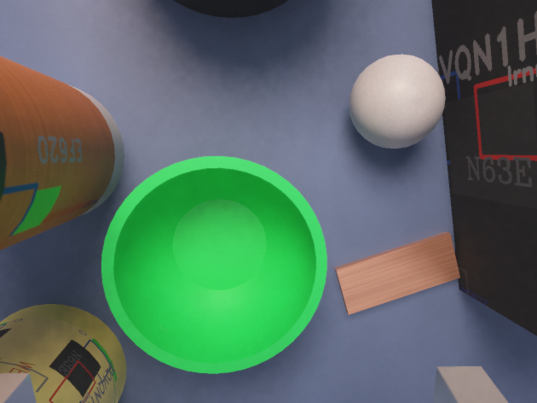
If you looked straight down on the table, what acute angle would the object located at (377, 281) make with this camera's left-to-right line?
16 deg

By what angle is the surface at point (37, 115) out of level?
90 deg

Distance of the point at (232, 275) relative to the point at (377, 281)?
73 mm

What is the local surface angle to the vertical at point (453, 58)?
0 deg

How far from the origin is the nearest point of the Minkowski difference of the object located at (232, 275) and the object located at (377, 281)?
24 mm

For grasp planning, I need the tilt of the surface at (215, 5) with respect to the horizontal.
86 deg

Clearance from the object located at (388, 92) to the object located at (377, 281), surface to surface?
53 mm

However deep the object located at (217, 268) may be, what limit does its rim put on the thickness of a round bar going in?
77 mm

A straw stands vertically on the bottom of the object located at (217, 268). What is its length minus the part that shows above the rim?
37 mm

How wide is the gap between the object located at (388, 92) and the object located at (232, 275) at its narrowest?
40 mm

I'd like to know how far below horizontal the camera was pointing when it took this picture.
81 deg

